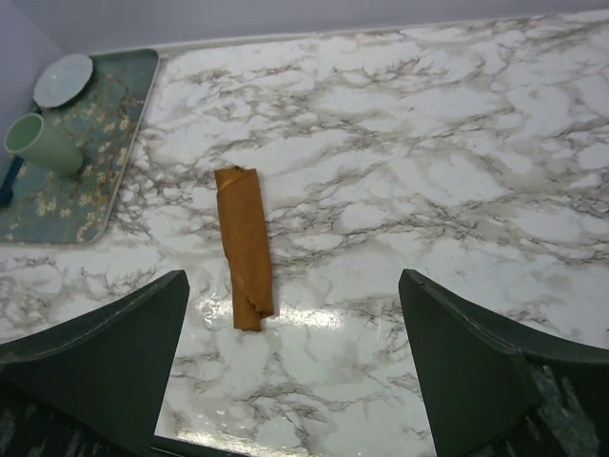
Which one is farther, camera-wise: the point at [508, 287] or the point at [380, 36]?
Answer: The point at [380, 36].
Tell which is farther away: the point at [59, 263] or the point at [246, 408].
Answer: The point at [59, 263].
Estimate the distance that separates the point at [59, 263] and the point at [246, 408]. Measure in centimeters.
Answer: 43.3 centimetres.
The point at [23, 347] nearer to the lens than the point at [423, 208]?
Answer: Yes.
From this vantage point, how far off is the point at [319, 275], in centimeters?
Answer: 53.3 centimetres.
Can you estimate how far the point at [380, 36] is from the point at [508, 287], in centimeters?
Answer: 48.5 centimetres.
